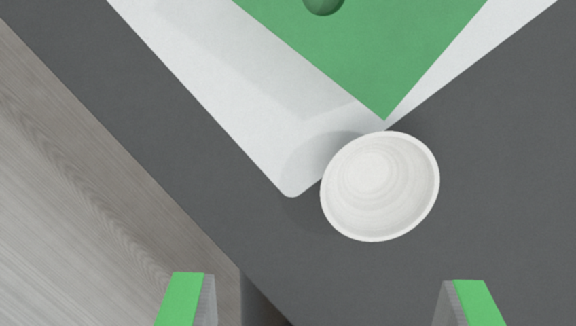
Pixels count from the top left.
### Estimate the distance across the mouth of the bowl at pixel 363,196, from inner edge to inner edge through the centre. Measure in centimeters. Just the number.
10.2

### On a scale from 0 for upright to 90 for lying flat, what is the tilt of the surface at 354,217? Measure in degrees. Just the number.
38

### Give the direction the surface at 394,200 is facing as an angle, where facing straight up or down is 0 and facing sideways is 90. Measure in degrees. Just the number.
46

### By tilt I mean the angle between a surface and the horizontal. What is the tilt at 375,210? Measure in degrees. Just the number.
47

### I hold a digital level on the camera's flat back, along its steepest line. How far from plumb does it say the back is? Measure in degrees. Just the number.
67

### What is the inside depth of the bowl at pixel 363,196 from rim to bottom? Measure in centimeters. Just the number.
3.9

